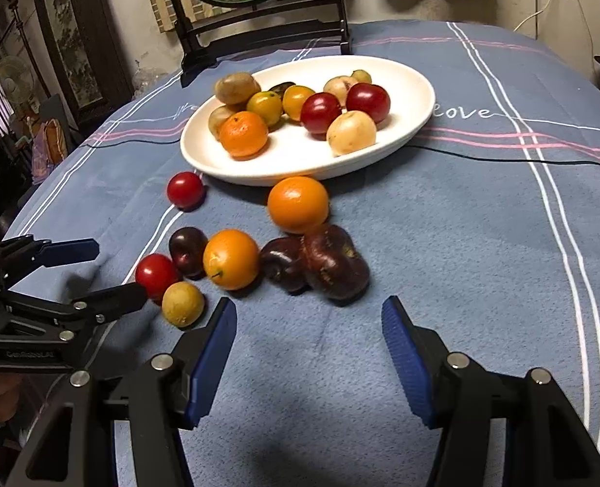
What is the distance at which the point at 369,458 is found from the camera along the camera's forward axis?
0.343 feet

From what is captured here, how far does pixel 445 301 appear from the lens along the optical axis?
0.473ft

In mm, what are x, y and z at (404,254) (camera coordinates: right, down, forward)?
(62, 7, 170)

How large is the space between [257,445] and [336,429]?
0.125ft

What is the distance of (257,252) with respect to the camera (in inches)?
6.76

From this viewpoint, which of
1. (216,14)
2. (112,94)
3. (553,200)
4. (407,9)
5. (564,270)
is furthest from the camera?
(112,94)

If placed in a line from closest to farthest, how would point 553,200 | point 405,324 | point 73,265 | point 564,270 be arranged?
point 405,324
point 564,270
point 553,200
point 73,265

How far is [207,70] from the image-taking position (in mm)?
541

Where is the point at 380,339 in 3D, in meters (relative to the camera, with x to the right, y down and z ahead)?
(0.040, 0.048, 0.140)

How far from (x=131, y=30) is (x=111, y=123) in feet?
4.149

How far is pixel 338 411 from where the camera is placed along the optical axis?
0.402ft

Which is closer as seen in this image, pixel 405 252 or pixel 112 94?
pixel 405 252

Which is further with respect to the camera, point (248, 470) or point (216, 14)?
point (216, 14)

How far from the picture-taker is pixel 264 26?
3.367ft

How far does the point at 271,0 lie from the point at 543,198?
112.3 centimetres

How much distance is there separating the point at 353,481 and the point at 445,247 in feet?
0.453

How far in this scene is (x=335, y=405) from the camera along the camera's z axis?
12.5 centimetres

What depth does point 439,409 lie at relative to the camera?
0.062 metres

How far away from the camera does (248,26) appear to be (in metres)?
1.038

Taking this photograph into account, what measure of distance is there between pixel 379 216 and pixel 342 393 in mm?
114

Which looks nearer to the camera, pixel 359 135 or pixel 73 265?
pixel 359 135

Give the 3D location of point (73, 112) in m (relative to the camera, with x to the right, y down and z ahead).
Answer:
(-1.503, -0.830, 1.406)

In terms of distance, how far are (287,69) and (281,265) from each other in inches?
12.03
